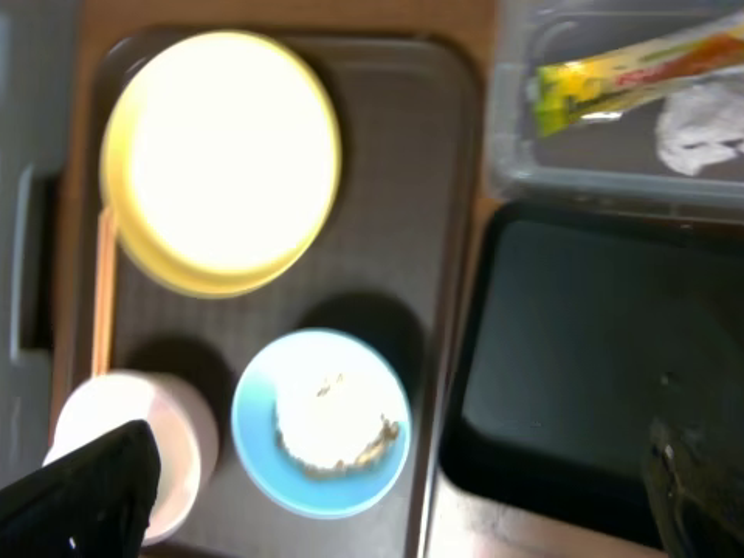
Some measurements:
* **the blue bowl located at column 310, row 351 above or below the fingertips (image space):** above
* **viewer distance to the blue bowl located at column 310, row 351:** 13.9 in
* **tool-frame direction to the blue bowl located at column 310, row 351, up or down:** down
